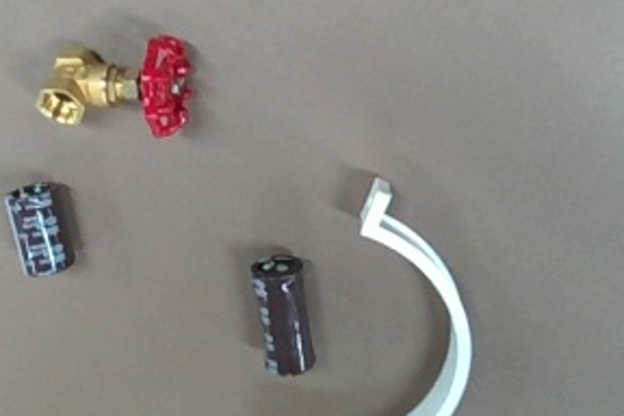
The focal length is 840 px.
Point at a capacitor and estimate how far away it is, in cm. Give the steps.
Location: (276, 276)
Endpoints: (275, 256), (291, 372)
Size in pixels = √((291 − 275)² + (372 − 256)²) = 117 px
Physical size ≈ 6.6 cm
Depth = focal length × physical size ÷ size in pixels = 840 × 6.6 ÷ 117 = 47.4 cm
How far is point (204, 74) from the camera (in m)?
0.45
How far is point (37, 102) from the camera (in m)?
0.47
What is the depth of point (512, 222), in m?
0.46
